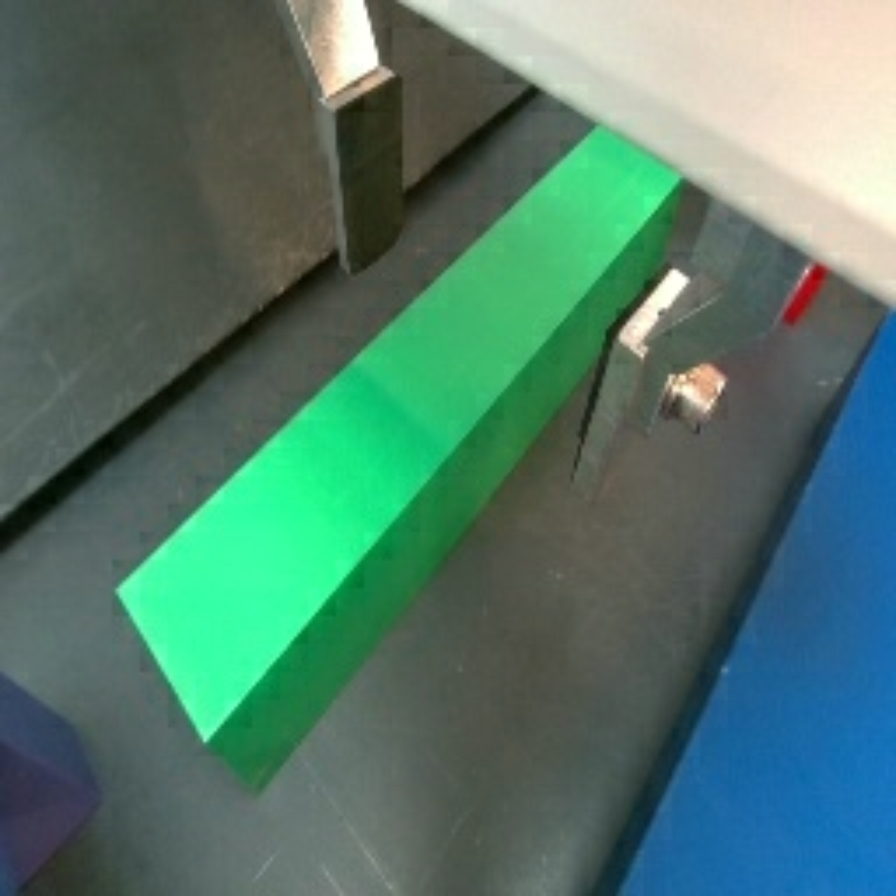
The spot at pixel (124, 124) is 2.1 in above the table.
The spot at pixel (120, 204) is 1.7 in above the table.
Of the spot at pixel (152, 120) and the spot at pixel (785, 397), the spot at pixel (152, 120) is higher.
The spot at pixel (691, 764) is 1.4 in above the table.
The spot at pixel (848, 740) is 1.5 in above the table.
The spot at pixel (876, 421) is 1.5 in above the table.
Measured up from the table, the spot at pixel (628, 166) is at 1.4 in.
